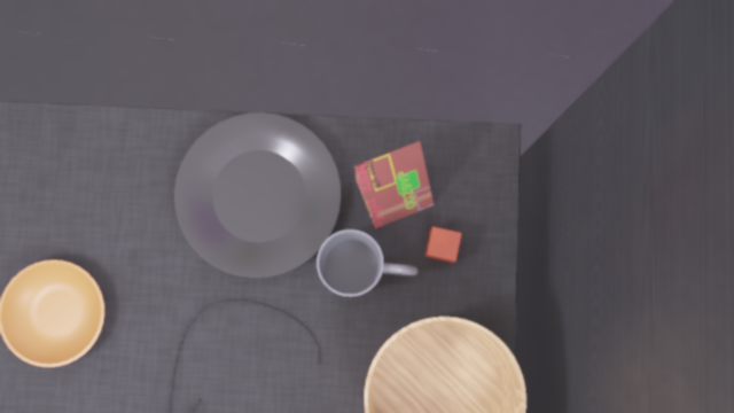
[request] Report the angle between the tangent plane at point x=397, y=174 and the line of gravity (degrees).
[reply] 31
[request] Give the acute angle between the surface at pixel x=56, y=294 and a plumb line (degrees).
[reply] 90
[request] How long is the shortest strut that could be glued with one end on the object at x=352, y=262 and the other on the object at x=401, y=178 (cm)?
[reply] 2.1
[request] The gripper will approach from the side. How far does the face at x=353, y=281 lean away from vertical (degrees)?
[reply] 90
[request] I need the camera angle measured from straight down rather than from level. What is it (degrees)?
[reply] 7
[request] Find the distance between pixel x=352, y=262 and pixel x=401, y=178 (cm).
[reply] 12.5
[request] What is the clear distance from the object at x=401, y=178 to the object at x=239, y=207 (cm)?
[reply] 2.0
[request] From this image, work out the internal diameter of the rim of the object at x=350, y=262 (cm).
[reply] 7.1
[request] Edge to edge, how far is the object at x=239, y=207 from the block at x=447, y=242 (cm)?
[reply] 11.3
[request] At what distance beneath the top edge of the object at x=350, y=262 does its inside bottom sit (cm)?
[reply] 7.3
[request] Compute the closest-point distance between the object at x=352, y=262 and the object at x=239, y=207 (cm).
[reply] 0.7
